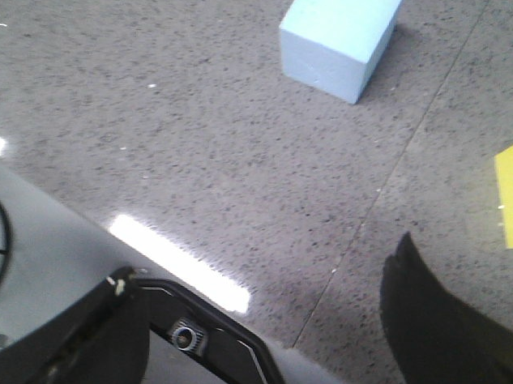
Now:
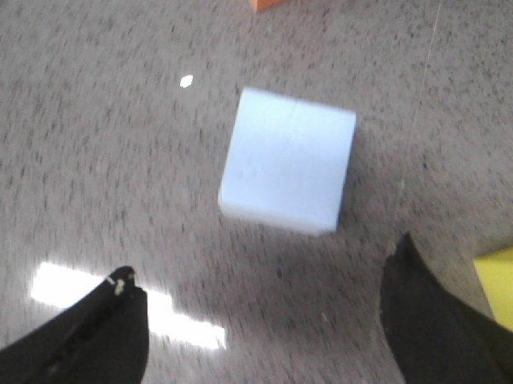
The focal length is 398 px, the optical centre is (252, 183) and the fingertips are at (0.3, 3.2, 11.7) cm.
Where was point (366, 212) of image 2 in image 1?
[405, 97]
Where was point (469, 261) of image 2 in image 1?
[491, 158]
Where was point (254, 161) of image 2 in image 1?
[314, 5]
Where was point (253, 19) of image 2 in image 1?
out of view
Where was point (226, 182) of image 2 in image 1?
[288, 16]
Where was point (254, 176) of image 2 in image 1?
[310, 15]
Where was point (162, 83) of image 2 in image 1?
out of view
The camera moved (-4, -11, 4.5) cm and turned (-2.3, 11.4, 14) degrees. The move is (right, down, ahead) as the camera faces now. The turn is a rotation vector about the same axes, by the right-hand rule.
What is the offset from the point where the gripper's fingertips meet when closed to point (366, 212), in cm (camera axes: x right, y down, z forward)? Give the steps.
Match in image 1: (405, 97)
Lens distortion: small
Corrected for the turn = (405, 97) rotated by (2.3, -11.4, -14) degrees = (296, 61)
Shift in y = 61 − 212 = -151 px
Pixels from centre = 61 − 183 = -122 px
Depth = (focal length × move down − pixels from centre × move ahead) / shift = (398 × (-11) − (-122) × 4.5) / (-151) = (-4378 − (-549)) / (-151) = -3829 / (-151) = 25.4 cm
Right of the camera = (x − centre x) × depth / focal length = (366 − 252) × 25.4 / 398 = 7.3 cm
Down from the camera = (y − centre y) × depth / focal length = (212 − 183) × 25.4 / 398 = 1.9 cm
Offset = (right, down, depth) − fingertips = (7.3, 1.9, 25.4) − (0.3, 3.2, 11.7) = (7.0, -1.3, 13.7) cm
Would closing now pinch that exact spot? no
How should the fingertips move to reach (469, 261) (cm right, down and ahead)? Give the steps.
Match in image 1: (491, 158)
Lens distortion: small
Corrected for the turn = (491, 158) rotated by (2.3, -11.4, -14) degrees = (382, 102)
Shift in y = 102 − 261 = -159 px
Pixels from centre = 102 − 183 = -81 px
Depth = (focal length × move down − pixels from centre × move ahead) / shift = (398 × (-11) − (-81) × 4.5) / (-159) = (-4378 − (-364.5)) / (-159) = -4013.5 / (-159) = 25.2 cm
Right of the camera ≈ 13.5 cm
Down from the camera ≈ 4.9 cm
Offset = (right, down, depth) − fingertips = (13.5, 4.9, 25.2) − (0.3, 3.2, 11.7) = (13.2, 1.7, 13.5) cm
Would closing now pinch that exact spot? no
